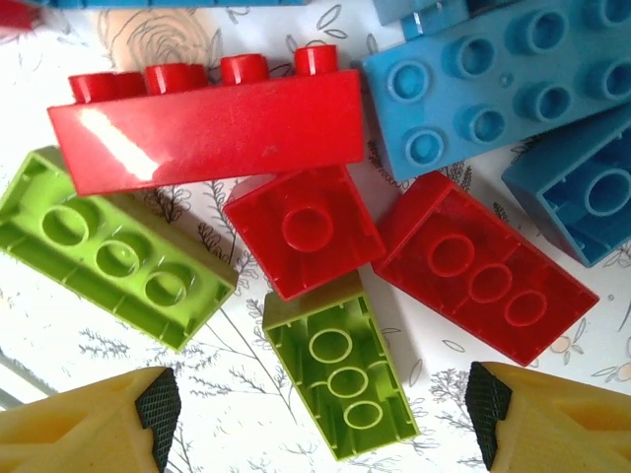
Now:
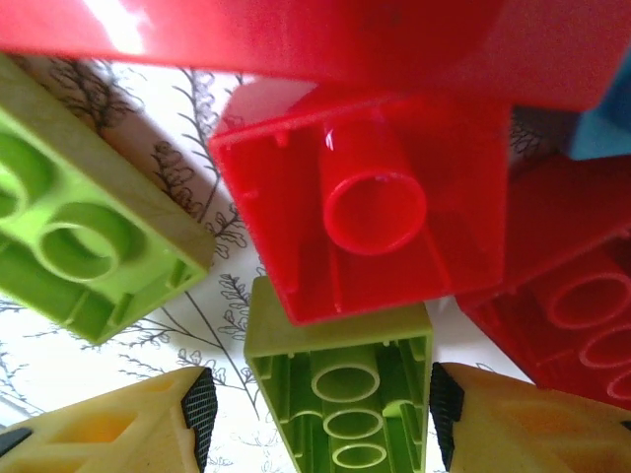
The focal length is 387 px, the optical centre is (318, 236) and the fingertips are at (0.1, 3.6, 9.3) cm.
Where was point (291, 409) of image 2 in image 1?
[305, 377]
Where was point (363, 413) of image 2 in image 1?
[351, 370]
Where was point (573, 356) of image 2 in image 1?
[472, 299]
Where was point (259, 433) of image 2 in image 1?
[300, 439]
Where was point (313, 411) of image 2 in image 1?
[322, 381]
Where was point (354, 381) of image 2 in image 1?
[338, 346]
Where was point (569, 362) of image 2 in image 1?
[470, 303]
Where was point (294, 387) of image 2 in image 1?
[305, 364]
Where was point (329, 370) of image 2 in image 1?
[316, 335]
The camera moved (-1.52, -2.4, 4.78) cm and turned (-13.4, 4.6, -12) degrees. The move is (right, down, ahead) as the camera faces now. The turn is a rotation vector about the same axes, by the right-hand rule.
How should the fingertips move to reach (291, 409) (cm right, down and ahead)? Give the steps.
Match in image 1: (305, 377)
Lens distortion: small
With the camera's turn undone = (305, 377) rotated by (13.4, -4.6, 12) degrees = (257, 274)
Disparity in y = 274 - 409 = -135 px
Pixels from centre = 274 - 236 = 38 px
Depth = (focal length × move down - pixels from centre × move ahead) / disparity = (387 × (-2.4) - 38 × 4.78) / (-135) = (-928.8 - 181.64) / (-135) = -1110.44 / (-135) = 8.2 cm
Right of the camera = (x - centre x) × depth / focal length = (291 - 318) × 8.2 / 387 = -0.6 cm
Down from the camera = (y - centre y) × depth / focal length = (409 - 236) × 8.2 / 387 = 3.7 cm
Offset = (right, down, depth) - fingertips = (-0.6, 3.7, 8.2) - (0.1, 3.6, 9.3) = (-0.7, 0.1, -1.1) cm
Between the fingers? yes
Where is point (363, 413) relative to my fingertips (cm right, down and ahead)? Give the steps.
Match in image 1: (351, 370)
Lens distortion: small
With the camera's turn undone = (351, 370) rotated by (13.4, -4.6, 12) degrees = (301, 276)
Disparity in y = 276 - 413 = -137 px
Pixels from centre = 276 - 236 = 40 px
Depth = (focal length × move down - pixels from centre × move ahead) / disparity = (387 × (-2.4) - 40 × 4.78) / (-137) = (-928.8 - 191.2) / (-137) = -1120 / (-137) = 8.2 cm
Right of the camera = (x - centre x) × depth / focal length = (363 - 318) × 8.2 / 387 = 1.0 cm
Down from the camera = (y - centre y) × depth / focal length = (413 - 236) × 8.2 / 387 = 3.8 cm
Offset = (right, down, depth) - fingertips = (1.0, 3.8, 8.2) - (0.1, 3.6, 9.3) = (0.9, 0.2, -1.1) cm
Between the fingers? yes
